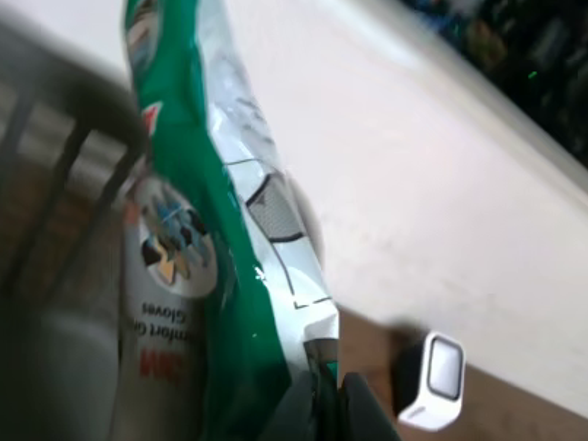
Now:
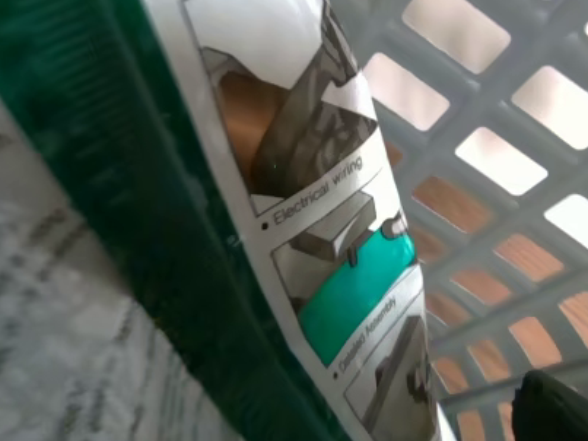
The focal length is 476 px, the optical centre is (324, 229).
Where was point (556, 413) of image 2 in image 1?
on the gripper
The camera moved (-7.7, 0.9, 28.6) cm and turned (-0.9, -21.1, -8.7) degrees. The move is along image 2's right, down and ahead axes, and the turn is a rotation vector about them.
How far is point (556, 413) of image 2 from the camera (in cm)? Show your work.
In image 1: it moves with the camera, so can't triangulate
Estimated depth ≈ 7.9 cm
